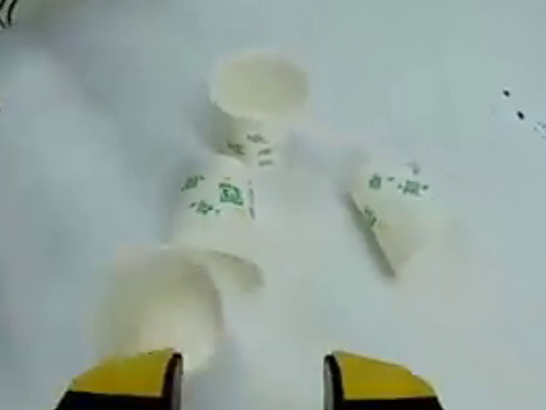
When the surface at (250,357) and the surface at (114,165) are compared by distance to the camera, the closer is the surface at (250,357).
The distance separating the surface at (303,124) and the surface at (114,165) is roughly 0.175 m.
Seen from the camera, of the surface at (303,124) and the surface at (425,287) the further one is the surface at (303,124).
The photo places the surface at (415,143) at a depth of 0.395 m.
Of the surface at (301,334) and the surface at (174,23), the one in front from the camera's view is the surface at (301,334).
